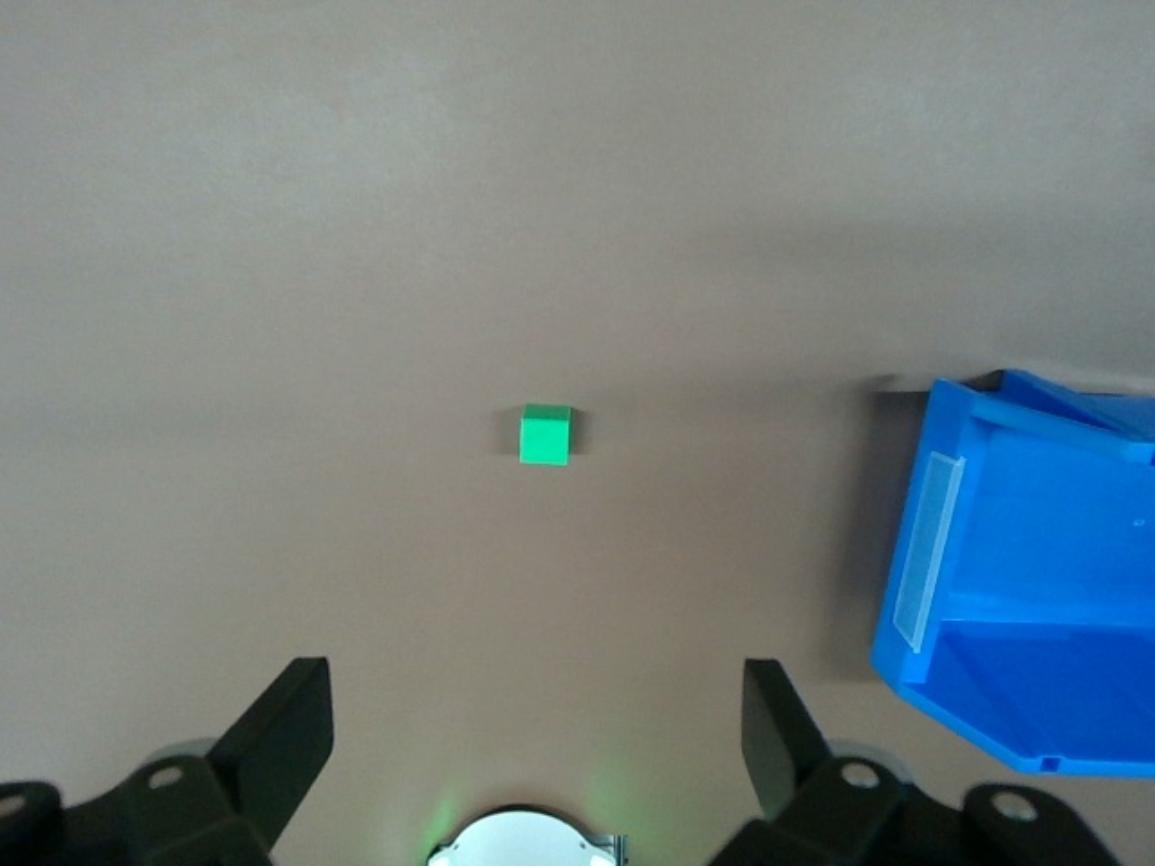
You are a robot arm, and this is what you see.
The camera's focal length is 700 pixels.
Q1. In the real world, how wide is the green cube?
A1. ~35 millimeters

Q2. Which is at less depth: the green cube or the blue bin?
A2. the green cube

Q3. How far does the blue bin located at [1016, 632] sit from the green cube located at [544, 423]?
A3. ~434 millimeters

